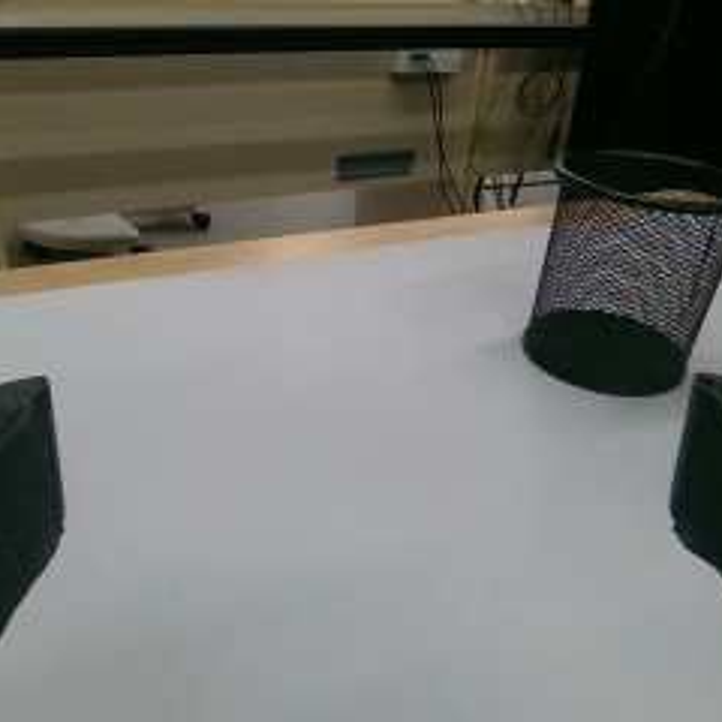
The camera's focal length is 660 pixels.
> How long would the cup be if I held it up to a ruler?
Options: 12 centimeters | 7 centimeters
12 centimeters
